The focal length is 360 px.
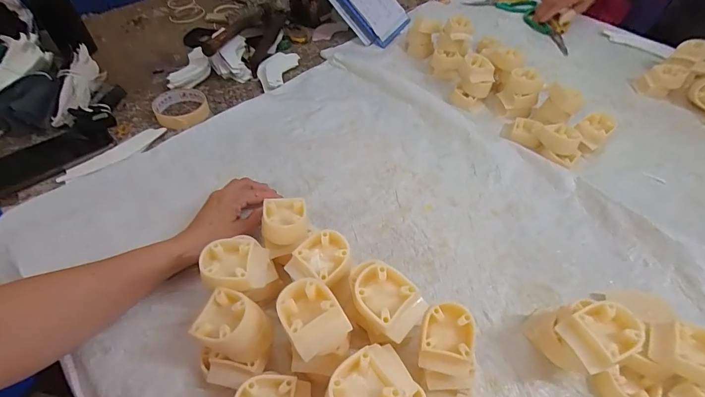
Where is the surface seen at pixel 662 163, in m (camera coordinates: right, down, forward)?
(0.489, -0.055, 0.562)

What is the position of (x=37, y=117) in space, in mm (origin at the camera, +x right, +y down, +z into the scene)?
(-473, -122, 535)

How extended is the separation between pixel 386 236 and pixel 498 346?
0.172m

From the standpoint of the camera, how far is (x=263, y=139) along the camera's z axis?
22.10 inches

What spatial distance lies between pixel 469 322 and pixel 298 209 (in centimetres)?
20.6

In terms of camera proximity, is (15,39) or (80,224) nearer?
(80,224)

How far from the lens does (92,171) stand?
1.667 feet

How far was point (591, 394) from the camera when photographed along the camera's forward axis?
347 mm

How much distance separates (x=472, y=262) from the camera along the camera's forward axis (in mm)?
435

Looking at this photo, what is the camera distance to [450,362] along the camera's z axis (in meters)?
0.320

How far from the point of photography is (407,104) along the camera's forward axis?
2.034ft

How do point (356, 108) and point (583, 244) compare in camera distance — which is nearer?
point (583, 244)

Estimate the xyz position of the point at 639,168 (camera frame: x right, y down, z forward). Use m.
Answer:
(0.444, -0.046, 0.550)

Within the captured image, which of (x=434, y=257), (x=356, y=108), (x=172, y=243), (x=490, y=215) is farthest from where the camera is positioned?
(x=356, y=108)

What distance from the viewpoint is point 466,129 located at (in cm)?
58.6

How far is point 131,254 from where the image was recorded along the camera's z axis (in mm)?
365

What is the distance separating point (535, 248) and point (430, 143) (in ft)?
0.732

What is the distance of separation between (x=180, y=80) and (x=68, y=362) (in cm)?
48.7

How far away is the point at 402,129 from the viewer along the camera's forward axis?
0.590 meters

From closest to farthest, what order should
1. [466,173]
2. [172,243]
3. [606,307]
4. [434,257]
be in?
[606,307]
[172,243]
[434,257]
[466,173]

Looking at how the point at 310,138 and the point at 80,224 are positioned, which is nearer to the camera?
the point at 80,224

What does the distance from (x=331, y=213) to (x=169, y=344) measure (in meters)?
0.235

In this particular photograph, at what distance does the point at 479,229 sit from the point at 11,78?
2.356ft
